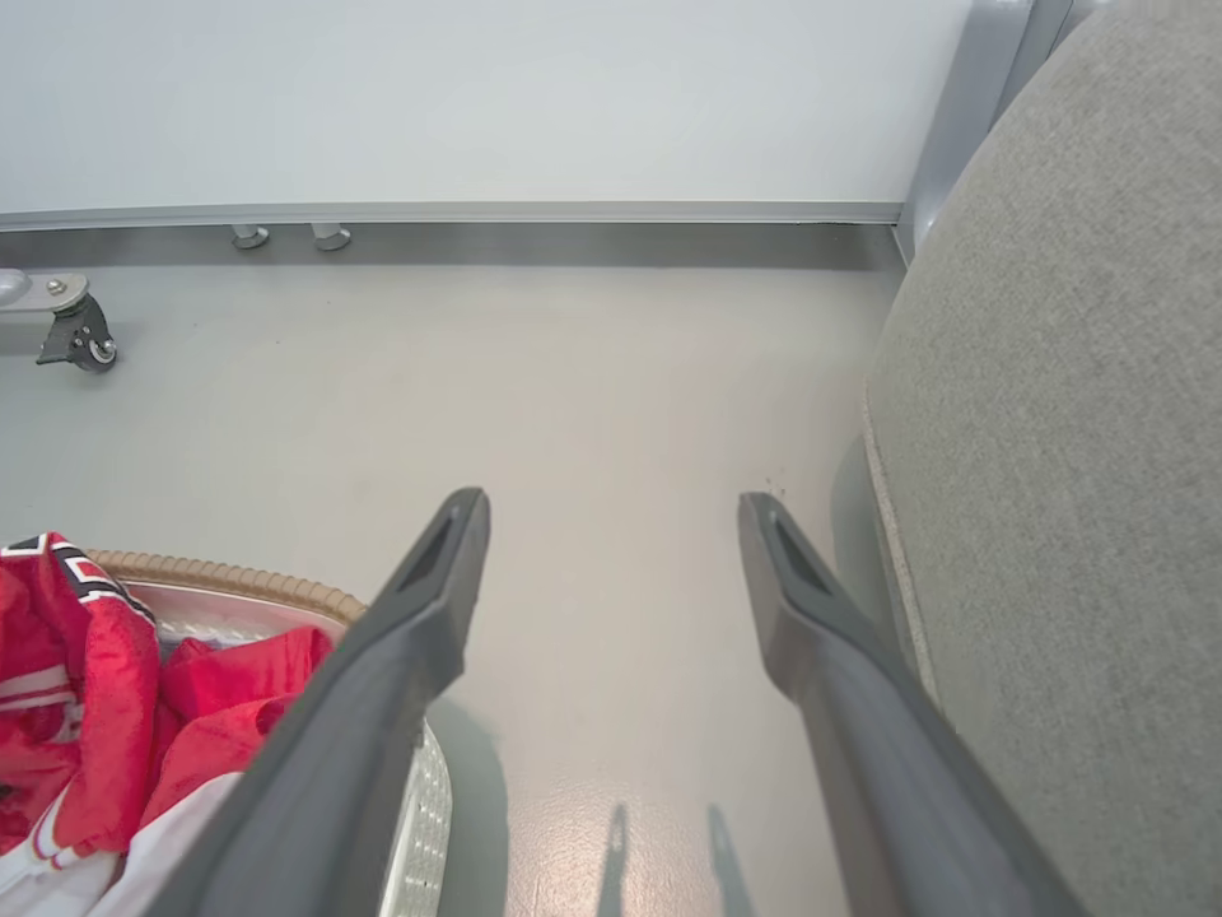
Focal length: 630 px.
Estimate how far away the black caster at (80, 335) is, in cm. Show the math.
True size ≈ 6.4 cm
Edges: (76, 366), (87, 294)
Size in the image = √((87 − 76)² + (366 − 294)²) = 73 px
Depth = focal length × true size / size in the image = 630 × 6.4 / 73 = 55.2 cm
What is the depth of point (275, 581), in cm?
26.0
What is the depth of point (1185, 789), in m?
0.13
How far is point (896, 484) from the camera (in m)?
0.29
